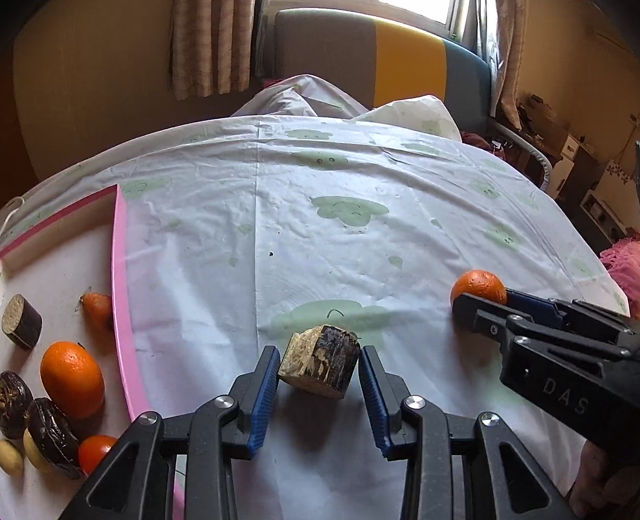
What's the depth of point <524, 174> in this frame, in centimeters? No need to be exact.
110 cm
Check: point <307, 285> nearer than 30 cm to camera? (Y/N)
Y
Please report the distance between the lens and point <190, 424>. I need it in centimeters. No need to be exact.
6 cm
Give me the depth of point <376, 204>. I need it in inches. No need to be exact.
10 in
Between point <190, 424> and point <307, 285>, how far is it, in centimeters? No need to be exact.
11 cm
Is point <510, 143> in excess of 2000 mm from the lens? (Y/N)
N
